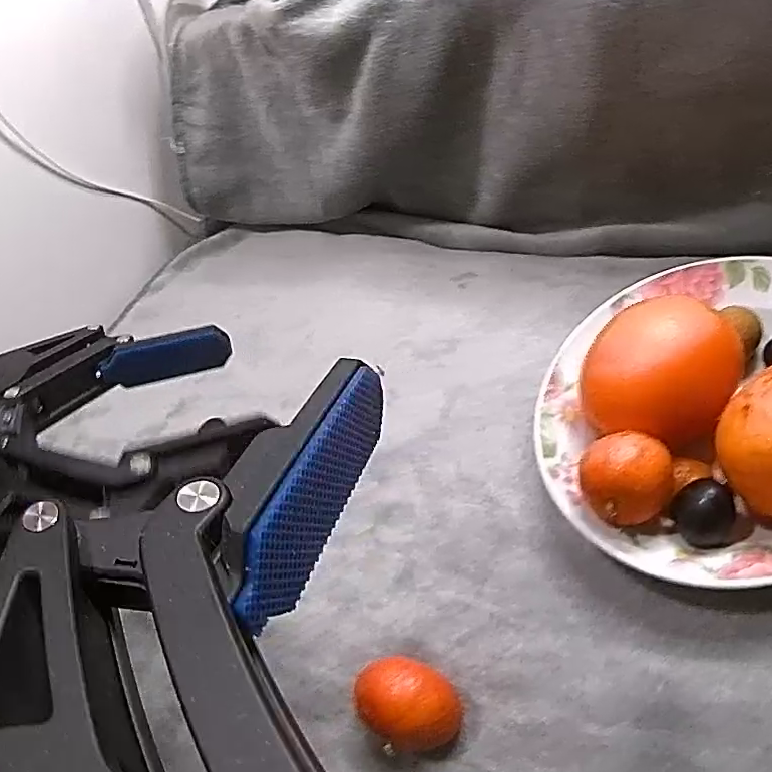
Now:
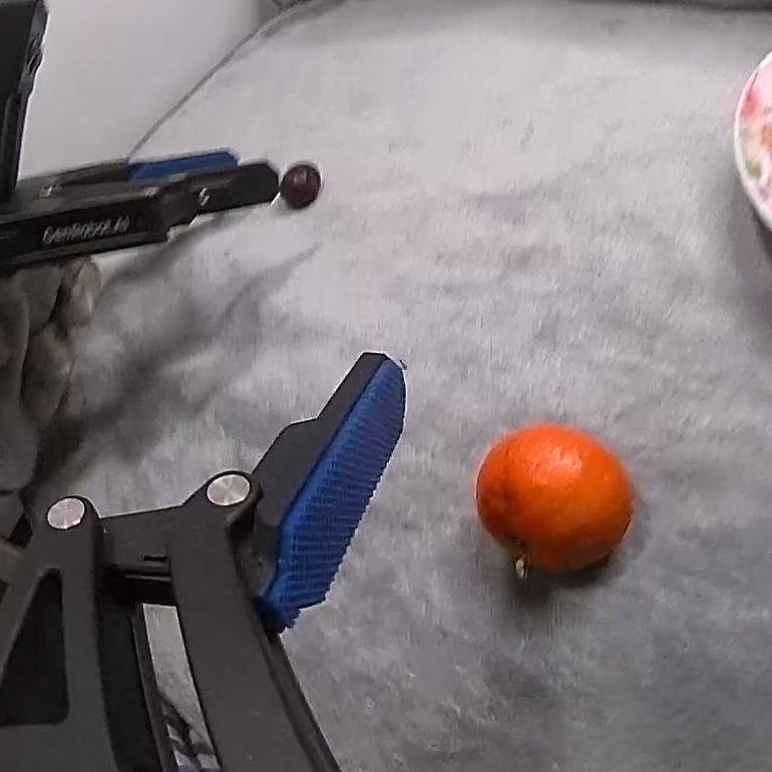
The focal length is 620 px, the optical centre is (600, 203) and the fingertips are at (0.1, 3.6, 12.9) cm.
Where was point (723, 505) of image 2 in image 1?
[532, 707]
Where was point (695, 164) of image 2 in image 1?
[520, 427]
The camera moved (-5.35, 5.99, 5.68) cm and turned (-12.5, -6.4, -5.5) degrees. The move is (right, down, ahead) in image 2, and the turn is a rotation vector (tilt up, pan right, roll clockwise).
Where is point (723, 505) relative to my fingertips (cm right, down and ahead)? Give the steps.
In image 1: (532, 707)
Lens distortion: too large to triangulate
Depth by eye ≈ 15.5 cm
Right of the camera ≈ 3.4 cm
Down from the camera ≈ 8.4 cm
Offset = (right, down, depth) - fingertips = (3.4, 8.4, 15.5) - (0.1, 3.6, 12.9) = (3.3, 4.8, 2.6) cm
Between the fingers? no
